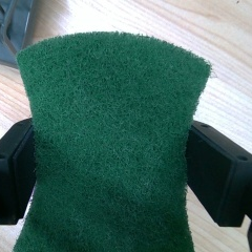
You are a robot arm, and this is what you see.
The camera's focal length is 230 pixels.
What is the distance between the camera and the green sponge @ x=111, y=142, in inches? About 3 inches.
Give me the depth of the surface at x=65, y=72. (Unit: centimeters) It's 8 centimeters away.
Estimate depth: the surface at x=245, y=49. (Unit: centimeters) It's roughly 22 centimeters from the lens.
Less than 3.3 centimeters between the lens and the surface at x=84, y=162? No.
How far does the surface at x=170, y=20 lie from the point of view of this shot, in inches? I'd estimate 8 inches.
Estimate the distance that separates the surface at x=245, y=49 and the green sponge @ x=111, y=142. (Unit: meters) approx 0.19 meters
